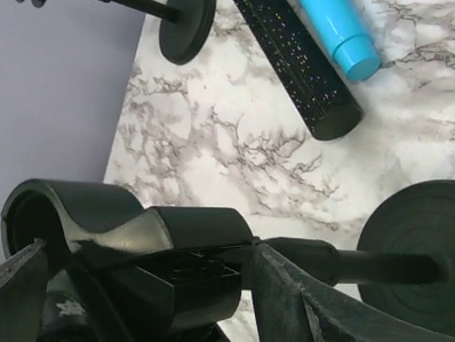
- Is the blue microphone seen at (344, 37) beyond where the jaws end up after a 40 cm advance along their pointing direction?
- No
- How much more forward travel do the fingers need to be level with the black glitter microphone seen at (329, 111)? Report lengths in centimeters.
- Roughly 16.7 cm
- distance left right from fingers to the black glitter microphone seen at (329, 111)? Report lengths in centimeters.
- 12.3 cm right
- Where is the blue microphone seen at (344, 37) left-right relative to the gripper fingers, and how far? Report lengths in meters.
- 0.135 m right
